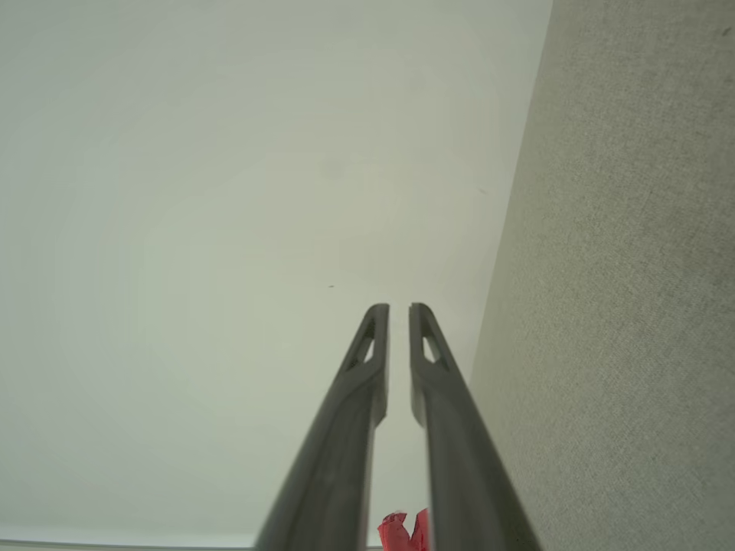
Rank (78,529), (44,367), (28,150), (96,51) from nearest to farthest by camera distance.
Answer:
(96,51)
(28,150)
(44,367)
(78,529)

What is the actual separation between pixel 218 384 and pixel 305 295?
317mm

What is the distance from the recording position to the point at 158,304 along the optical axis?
0.728m

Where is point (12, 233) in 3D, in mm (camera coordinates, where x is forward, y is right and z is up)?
(610, -538, 64)

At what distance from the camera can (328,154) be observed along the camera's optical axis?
1.794ft

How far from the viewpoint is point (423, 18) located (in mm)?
443

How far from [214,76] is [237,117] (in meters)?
0.056

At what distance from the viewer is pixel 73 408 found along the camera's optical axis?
843 mm

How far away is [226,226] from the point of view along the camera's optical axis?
631mm

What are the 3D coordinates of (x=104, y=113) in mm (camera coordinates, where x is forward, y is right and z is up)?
(559, -369, 229)

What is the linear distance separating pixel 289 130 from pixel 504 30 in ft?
1.009

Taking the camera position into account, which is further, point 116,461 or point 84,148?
point 116,461

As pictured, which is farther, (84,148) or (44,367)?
(44,367)

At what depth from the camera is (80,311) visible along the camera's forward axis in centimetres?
70.0

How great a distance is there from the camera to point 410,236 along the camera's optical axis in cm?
59.5

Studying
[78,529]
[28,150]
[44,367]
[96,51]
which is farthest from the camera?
[78,529]

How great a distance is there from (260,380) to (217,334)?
0.437 feet

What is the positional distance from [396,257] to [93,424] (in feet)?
2.596

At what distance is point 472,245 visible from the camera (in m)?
0.589

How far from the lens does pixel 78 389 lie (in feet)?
2.647

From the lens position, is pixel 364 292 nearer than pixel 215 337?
Yes

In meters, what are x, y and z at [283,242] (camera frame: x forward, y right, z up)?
(0.634, -0.135, 0.053)

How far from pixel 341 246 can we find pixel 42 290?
50.4cm
